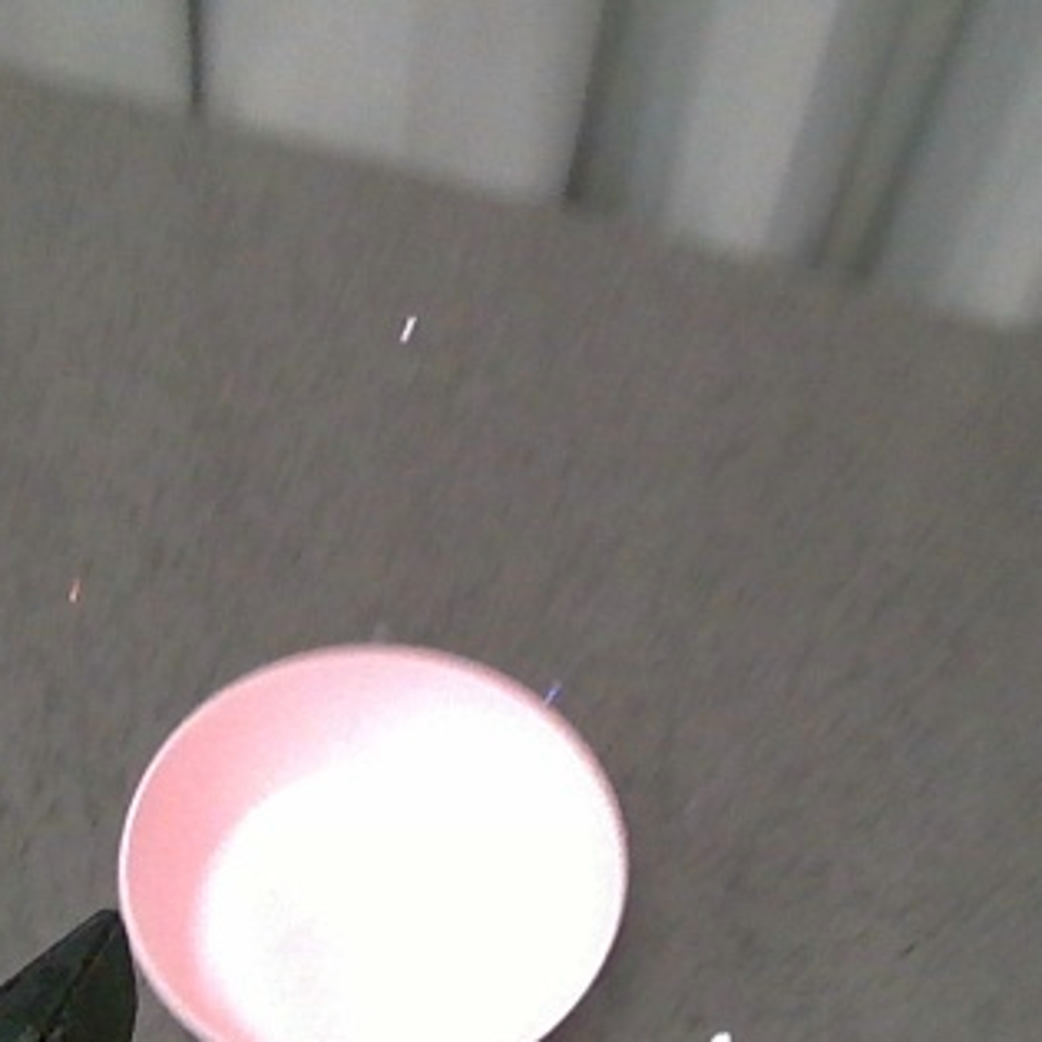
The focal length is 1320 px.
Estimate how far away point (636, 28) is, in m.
0.565
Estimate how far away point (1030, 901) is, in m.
0.395
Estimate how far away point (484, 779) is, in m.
0.371
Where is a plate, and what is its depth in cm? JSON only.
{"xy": [375, 848], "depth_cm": 37.4}
